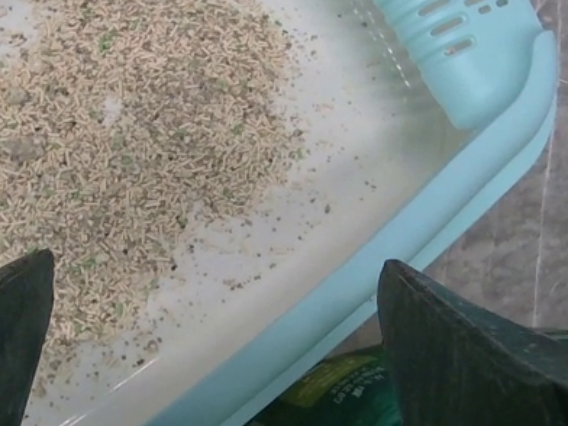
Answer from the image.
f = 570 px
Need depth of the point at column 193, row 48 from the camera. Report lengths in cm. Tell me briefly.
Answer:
Approximately 36.2 centimetres.
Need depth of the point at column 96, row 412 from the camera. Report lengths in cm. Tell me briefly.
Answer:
Approximately 31.0 centimetres.
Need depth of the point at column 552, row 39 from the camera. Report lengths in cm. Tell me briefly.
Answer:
Approximately 31.7 centimetres.
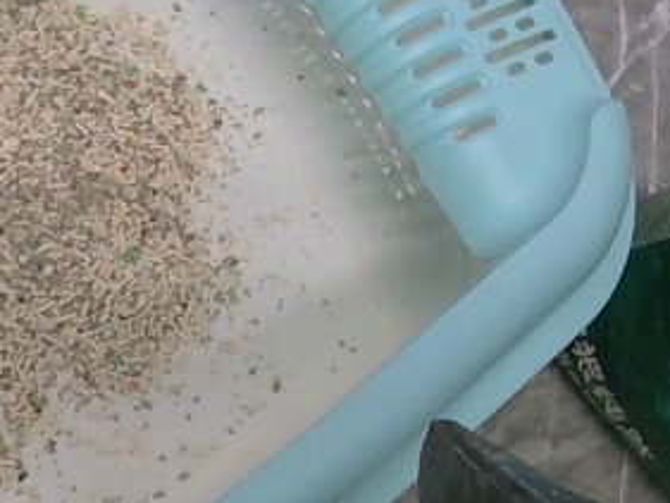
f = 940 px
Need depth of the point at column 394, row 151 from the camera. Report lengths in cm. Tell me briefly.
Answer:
Approximately 43.3 centimetres.
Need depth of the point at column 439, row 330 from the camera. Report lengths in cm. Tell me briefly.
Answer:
Approximately 27.3 centimetres.
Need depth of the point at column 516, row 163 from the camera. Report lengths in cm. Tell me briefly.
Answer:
Approximately 33.2 centimetres.
